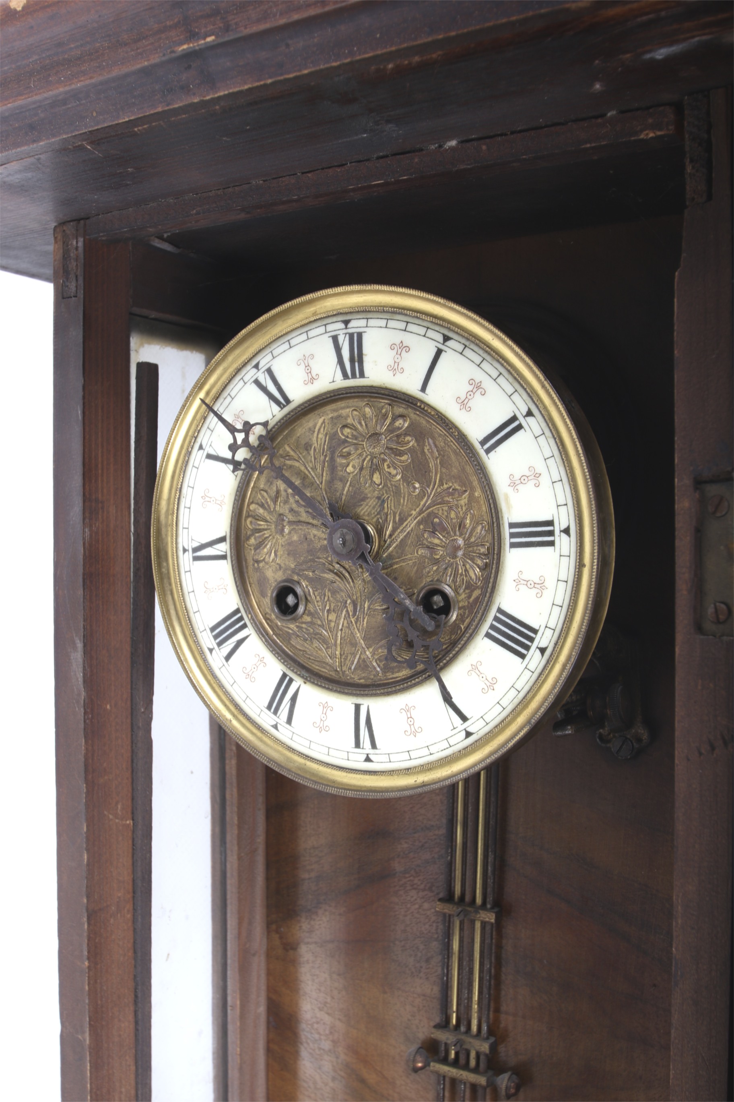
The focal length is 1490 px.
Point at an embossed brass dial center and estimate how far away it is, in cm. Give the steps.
Pixel: (384, 497)
Edges: (320, 682), (406, 396)
Span in pixels = sqrt((406 - 320)^2 + (682 - 396)^2) = 299 px
Real span ≈ 10.5 cm
Depth = focal length * real span / span in pixels = 1490 * 10.5 / 299 = 52.3 cm
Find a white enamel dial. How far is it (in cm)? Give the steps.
Pixel: (446, 539)
Edges: (376, 774), (400, 311)
Span in pixels = sqrt((400 - 376)^2 + (774 - 311)^2) = 464 px
Real span ≈ 15.8 cm
Depth = focal length * real span / span in pixels = 1490 * 15.8 / 464 = 50.7 cm
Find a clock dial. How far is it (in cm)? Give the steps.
Pixel: (418, 521)
Edges: (348, 292), (409, 790)
Span in pixels = sqrt((409 - 348)^2 + (790 - 292)^2) = 502 px
Real span ≈ 17.4 cm
Depth = focal length * real span / span in pixels = 1490 * 17.4 / 502 = 51.6 cm
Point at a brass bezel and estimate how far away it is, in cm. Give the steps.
Pixel: (586, 541)
Edges: (279, 307), (503, 753)
Span in pixels = sqrt((503 - 279)^2 + (753 - 307)^2) = 499 px
Real span ≈ 16.7 cm
Depth = focal length * real span / span in pixels = 1490 * 16.7 / 499 = 49.9 cm
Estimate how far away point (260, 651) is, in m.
0.53
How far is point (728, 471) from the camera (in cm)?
43.0
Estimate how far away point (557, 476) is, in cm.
48.2
